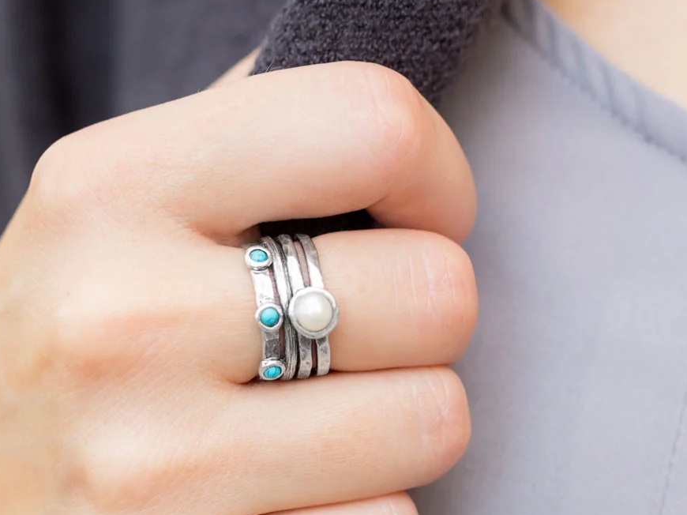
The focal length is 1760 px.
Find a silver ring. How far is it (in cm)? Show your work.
Location: (283, 300)
Edge pixels: (272, 238), (293, 380)
Apparent span = √((293 - 272)² + (380 - 238)²) = 144 px
Actual span ≈ 1.7 cm
Depth = focal length · actual span / apparent span = 1760 · 1.7 / 144 = 20.8 cm
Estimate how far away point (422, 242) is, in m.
0.21
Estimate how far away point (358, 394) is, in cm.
20.6
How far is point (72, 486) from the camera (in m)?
0.21
